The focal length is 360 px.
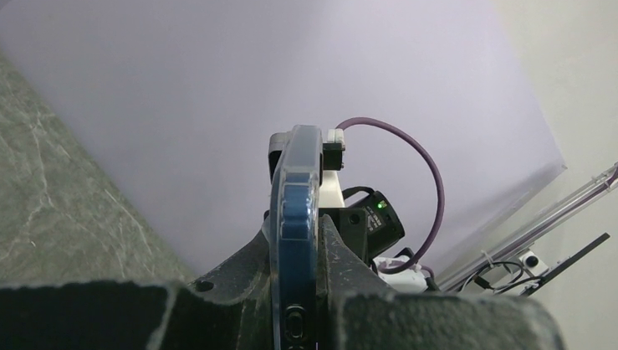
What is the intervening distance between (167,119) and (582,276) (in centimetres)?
120.0

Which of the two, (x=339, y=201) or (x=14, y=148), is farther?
(x=14, y=148)

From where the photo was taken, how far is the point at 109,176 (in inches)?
29.44

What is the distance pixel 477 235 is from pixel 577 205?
0.738ft

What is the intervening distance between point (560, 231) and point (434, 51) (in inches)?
25.10

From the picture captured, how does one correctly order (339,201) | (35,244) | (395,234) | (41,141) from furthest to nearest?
(41,141) → (35,244) → (395,234) → (339,201)

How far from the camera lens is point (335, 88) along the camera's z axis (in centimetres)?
77.1

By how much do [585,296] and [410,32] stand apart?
944 mm

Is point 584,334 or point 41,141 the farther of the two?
point 584,334

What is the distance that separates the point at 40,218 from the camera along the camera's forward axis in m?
0.524

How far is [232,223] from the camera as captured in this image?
804 mm

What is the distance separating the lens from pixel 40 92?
0.716 meters

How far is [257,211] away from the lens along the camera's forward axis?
80.4 centimetres

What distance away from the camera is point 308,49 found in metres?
0.749

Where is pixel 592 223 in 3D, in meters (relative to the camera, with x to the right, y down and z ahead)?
(0.798, 0.138, 0.981)

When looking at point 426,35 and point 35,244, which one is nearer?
point 35,244

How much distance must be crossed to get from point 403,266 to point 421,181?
0.349 m

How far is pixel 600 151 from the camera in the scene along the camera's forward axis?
92.0 cm

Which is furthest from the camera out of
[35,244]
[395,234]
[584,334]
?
[584,334]

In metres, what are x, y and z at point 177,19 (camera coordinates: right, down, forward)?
(-0.261, -0.309, 0.725)

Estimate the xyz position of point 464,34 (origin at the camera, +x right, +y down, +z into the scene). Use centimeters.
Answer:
(34.3, -30.8, 78.2)

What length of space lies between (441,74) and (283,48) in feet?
1.151

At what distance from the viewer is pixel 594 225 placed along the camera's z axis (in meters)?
0.983
